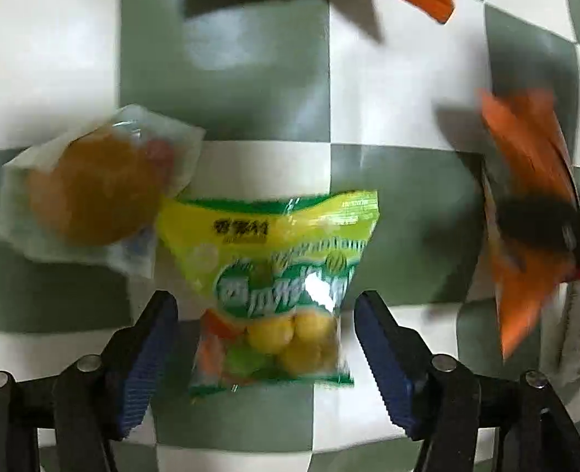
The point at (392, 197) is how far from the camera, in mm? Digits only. 148
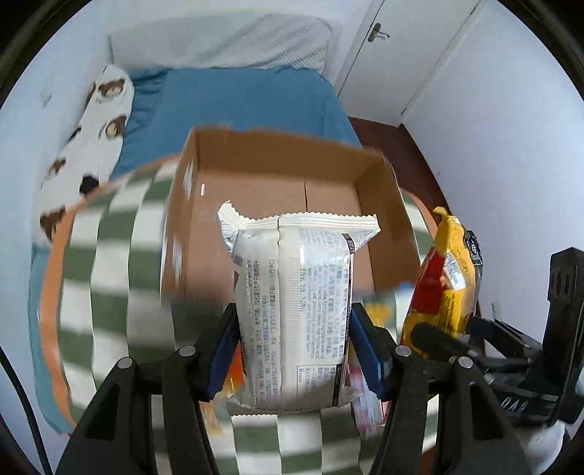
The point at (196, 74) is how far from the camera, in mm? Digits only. 932
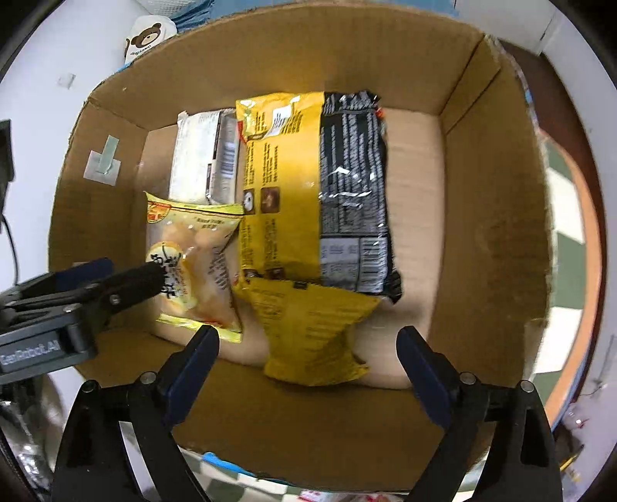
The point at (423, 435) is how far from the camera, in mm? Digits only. 100
